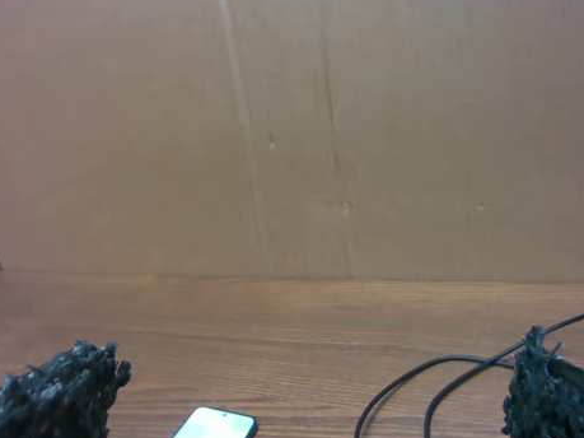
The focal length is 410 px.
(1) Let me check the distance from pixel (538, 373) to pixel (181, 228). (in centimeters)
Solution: Close to 71.0 cm.
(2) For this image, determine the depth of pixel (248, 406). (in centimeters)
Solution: Estimated at 44.0 cm.
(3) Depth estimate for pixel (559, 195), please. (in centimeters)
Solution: 50.2 cm or so.
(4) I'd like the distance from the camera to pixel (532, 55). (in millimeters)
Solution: Looks like 458 mm.
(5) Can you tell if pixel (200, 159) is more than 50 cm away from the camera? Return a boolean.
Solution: true
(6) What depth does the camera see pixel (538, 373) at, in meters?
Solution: That's 0.082 m.
